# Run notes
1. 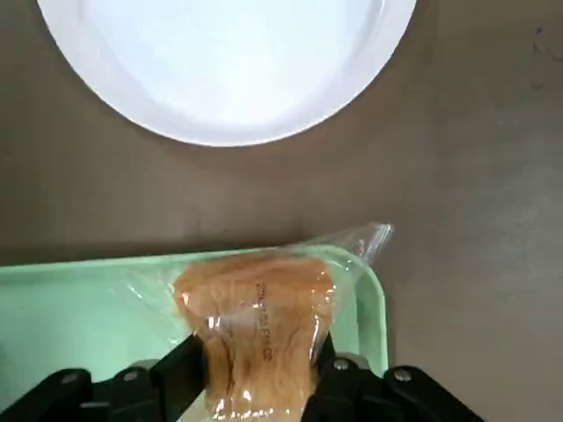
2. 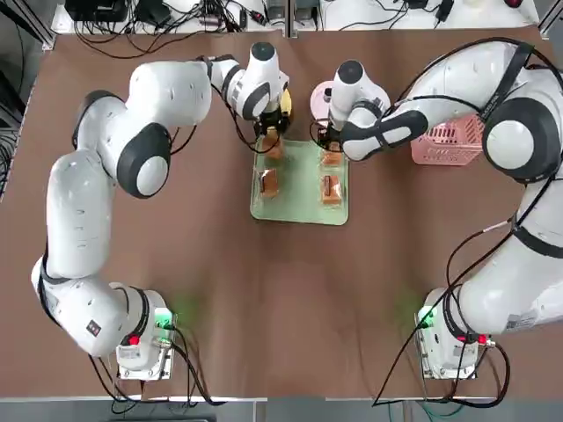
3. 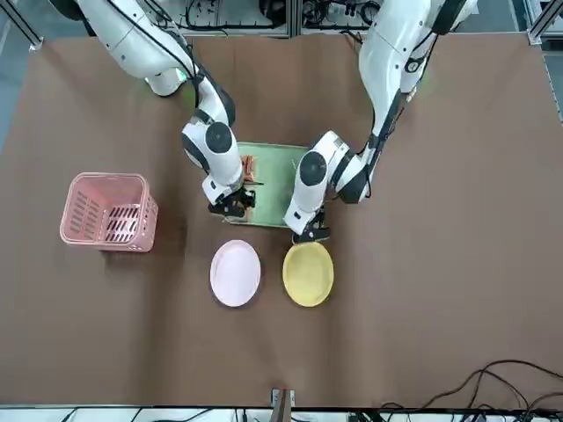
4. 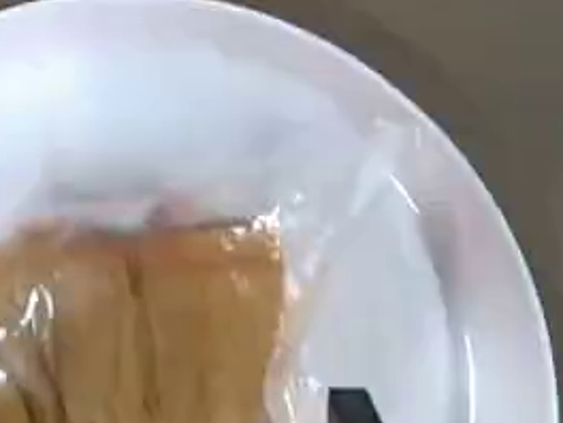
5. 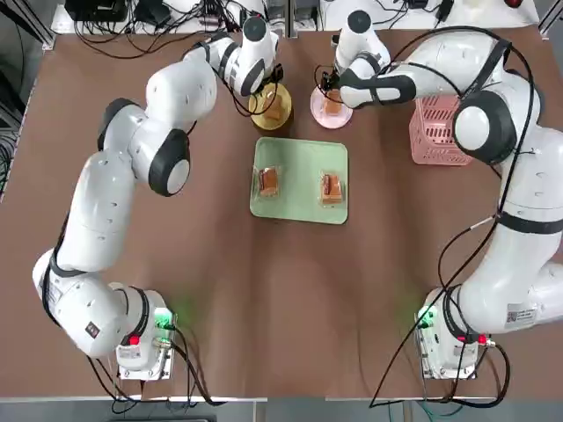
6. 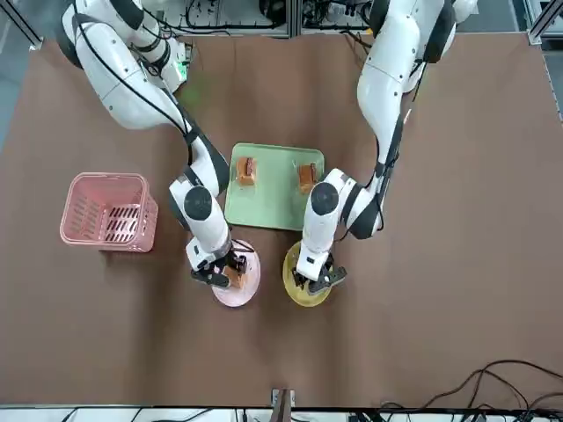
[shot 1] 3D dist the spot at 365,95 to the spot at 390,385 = 144 mm
